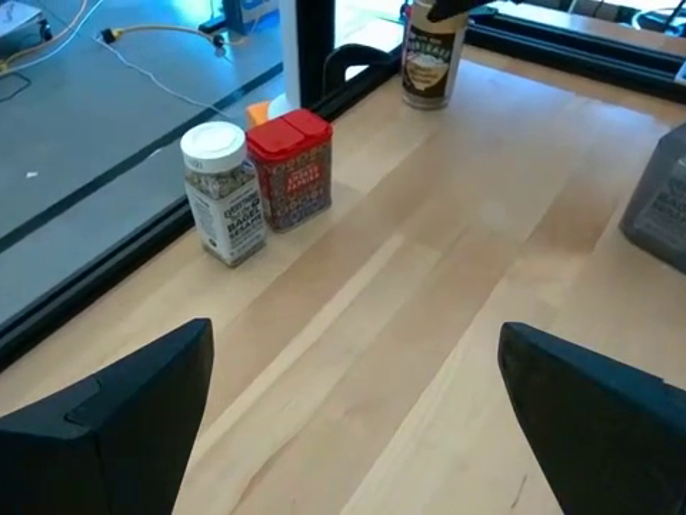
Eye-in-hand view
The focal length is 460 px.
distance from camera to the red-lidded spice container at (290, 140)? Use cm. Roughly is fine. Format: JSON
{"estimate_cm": 36}
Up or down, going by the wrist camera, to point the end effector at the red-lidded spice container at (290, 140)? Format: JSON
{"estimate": "up"}
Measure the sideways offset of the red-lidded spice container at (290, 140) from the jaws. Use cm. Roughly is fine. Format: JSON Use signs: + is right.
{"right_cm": -2}
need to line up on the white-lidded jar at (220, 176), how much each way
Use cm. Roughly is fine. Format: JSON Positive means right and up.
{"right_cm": -7, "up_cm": 0}
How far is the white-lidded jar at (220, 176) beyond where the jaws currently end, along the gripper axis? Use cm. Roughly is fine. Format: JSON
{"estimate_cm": 22}
